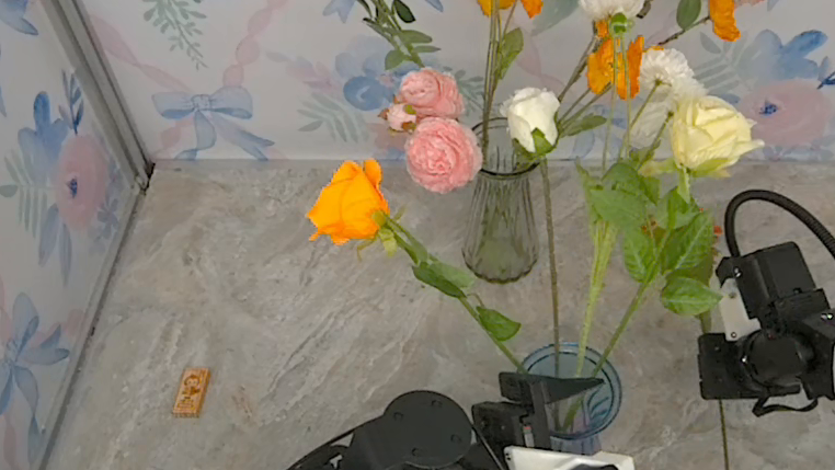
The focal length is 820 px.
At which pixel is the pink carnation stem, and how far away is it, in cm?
(443, 152), 77.6 cm
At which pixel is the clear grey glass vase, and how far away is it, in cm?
(500, 229), 102.7 cm
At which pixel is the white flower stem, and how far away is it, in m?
(650, 82), 0.769 m
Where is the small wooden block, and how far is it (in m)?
(193, 383), 0.988 m
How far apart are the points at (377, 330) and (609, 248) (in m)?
0.42
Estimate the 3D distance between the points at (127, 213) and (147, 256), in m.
0.14
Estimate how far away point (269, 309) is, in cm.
106.9
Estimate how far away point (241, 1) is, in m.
1.05
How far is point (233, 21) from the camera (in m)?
1.07
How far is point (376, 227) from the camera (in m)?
0.65
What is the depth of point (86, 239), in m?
1.13
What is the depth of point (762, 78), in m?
1.15
